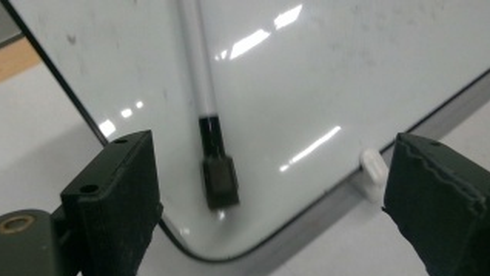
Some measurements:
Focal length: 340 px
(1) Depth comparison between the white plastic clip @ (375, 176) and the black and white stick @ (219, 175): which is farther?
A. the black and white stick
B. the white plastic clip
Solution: B
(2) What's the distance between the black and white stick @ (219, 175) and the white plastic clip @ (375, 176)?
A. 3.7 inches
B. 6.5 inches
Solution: A
